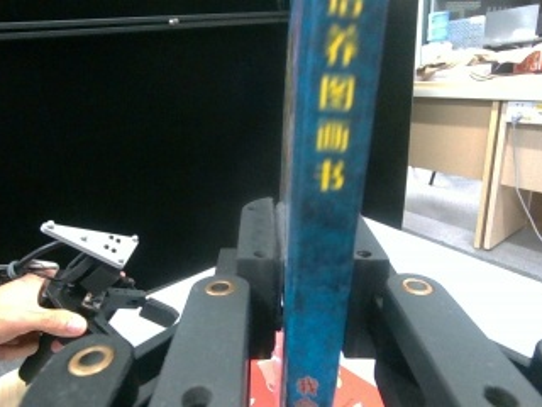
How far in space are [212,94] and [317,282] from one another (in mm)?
1256

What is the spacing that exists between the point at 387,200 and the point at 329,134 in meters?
1.661

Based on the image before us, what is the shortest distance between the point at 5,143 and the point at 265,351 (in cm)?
111.8

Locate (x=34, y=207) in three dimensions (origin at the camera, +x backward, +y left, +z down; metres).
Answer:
(-1.007, 0.661, 0.012)

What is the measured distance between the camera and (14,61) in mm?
911

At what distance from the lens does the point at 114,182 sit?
111.9 centimetres

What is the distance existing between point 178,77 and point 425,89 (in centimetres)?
109.8

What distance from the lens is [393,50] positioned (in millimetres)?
1375

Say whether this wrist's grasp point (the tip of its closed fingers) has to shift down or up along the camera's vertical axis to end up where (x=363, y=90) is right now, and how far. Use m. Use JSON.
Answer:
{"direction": "up", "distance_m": 0.023}

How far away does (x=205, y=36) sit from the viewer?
118.2 cm

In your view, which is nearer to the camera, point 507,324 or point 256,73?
point 507,324

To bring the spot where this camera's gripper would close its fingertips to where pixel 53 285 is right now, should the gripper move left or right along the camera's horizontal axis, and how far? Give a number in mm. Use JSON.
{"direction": "left", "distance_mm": 198}

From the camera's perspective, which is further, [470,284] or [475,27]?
[475,27]

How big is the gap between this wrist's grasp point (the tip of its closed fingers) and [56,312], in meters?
0.281

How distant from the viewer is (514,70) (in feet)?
5.235

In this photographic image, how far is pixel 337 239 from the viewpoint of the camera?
62 millimetres

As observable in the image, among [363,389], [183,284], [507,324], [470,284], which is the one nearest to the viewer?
[363,389]

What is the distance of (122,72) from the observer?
3.485ft

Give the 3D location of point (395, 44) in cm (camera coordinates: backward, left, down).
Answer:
(-136.4, -45.9, -58.5)

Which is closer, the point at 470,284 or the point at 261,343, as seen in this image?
the point at 261,343

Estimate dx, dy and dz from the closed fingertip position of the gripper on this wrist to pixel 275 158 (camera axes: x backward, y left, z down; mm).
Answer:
(-1353, -10, -185)

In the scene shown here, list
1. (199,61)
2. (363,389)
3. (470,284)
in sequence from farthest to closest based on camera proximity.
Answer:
(199,61), (470,284), (363,389)

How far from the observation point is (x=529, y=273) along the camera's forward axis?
1.507 meters

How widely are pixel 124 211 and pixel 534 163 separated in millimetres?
1510

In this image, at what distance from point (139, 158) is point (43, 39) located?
39.8cm

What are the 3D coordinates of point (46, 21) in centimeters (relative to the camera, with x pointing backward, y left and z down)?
(-92.9, 58.0, -47.1)

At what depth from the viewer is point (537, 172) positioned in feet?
4.695
